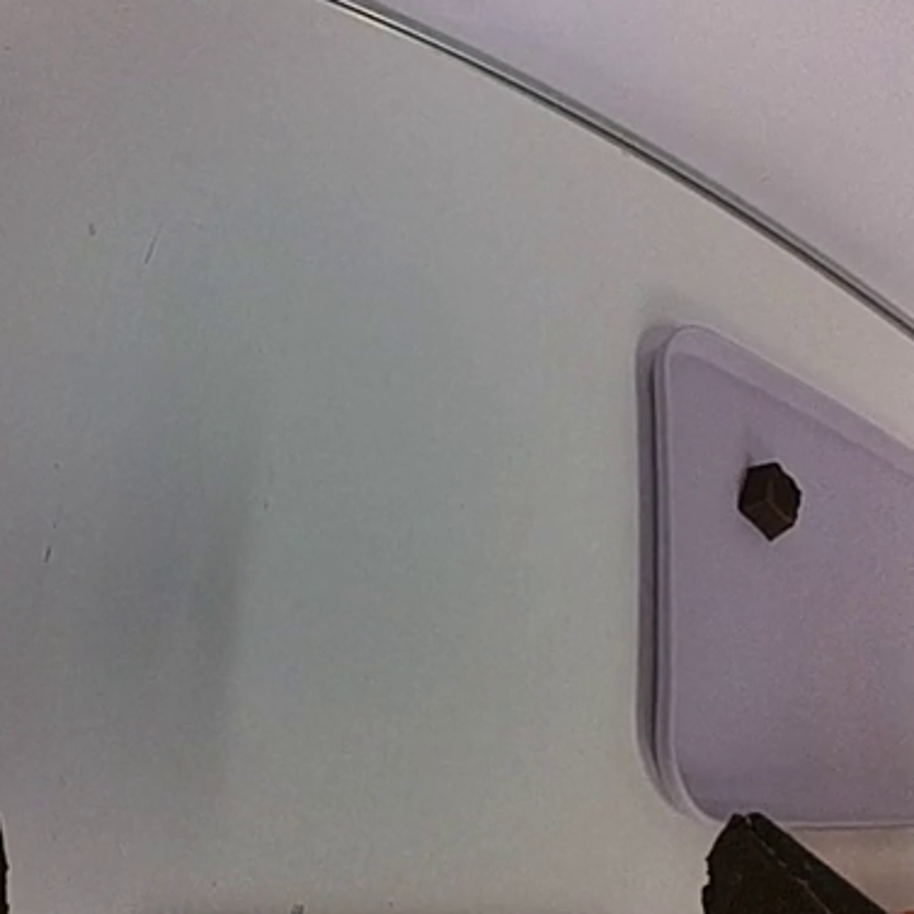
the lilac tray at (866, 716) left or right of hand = Right
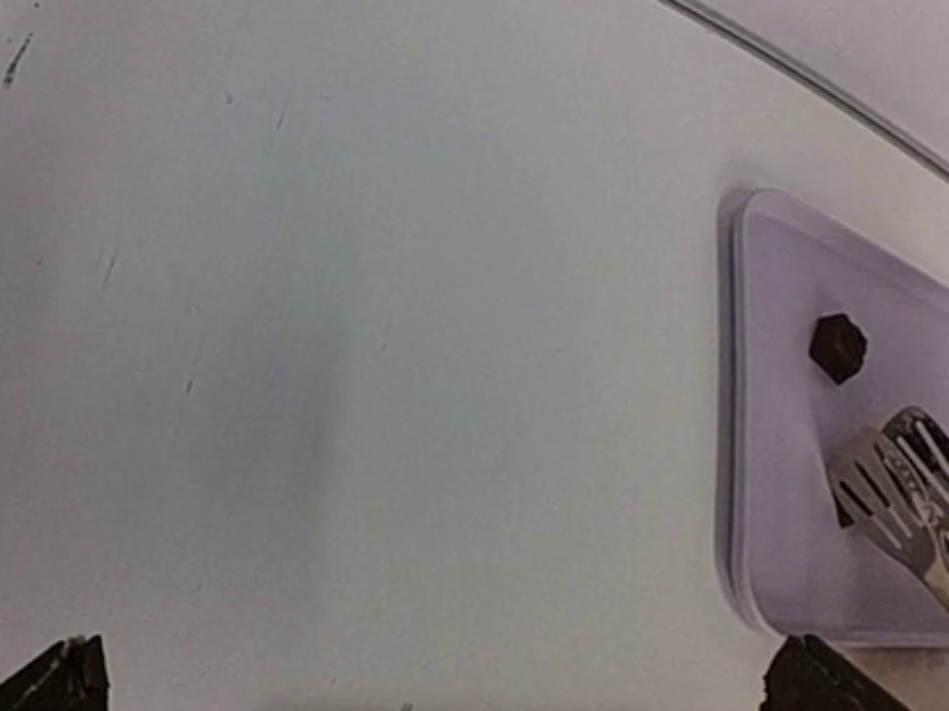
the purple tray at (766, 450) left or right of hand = Right
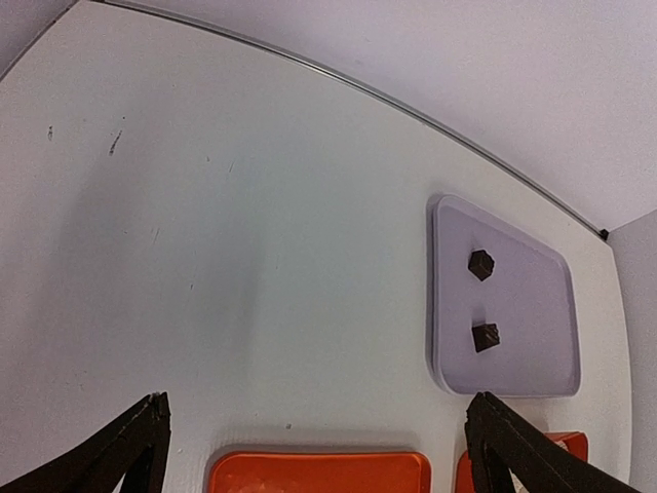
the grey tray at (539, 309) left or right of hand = Right
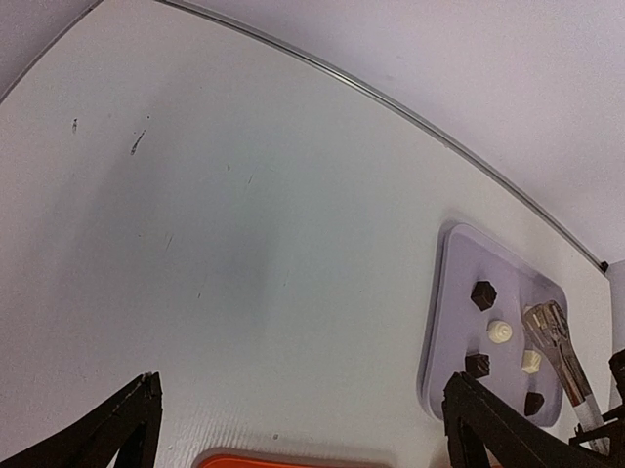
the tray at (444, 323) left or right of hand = Right
